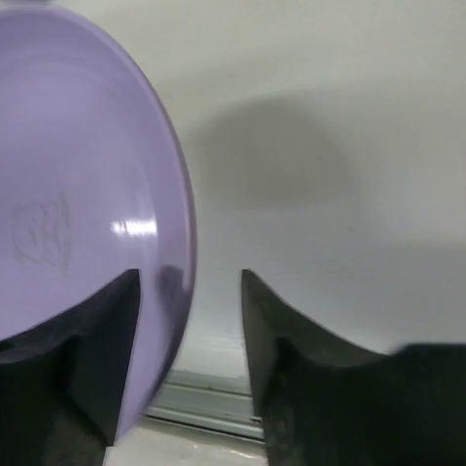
The arm's lateral step to align the jaws with the lilac plate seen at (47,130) is 2.7 in to the left.
The lilac plate has a depth from the camera of 7.0 in.
